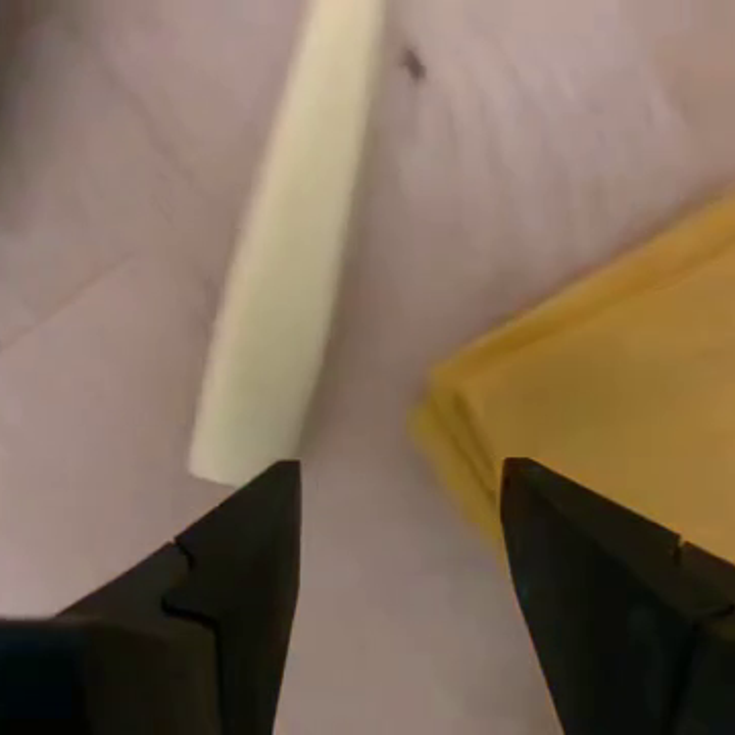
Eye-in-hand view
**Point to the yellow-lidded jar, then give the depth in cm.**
not in the image

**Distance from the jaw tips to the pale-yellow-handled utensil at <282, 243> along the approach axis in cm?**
2.1 cm

